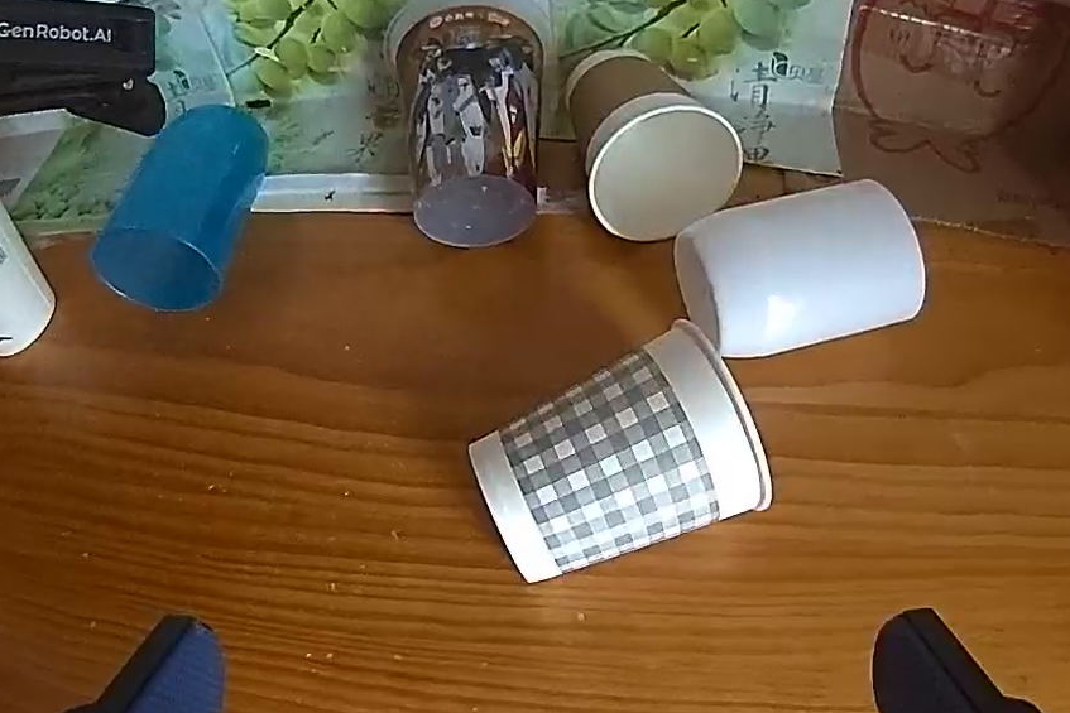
A point one quarter of the way from the printed cup near (x=662, y=160) toward the blue plastic cup near (x=185, y=172) lies on which side of the printed cup near (x=662, y=160), right or left?
Left
If each half of the frame held a separate inventory, which half's inventory, right or left, would contain the blue plastic cup near (x=185, y=172)?
Left
